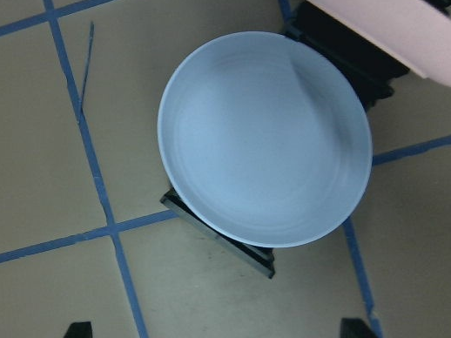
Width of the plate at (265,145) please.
About 7.9 inches.
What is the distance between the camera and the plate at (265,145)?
Depth: 16.0 inches.
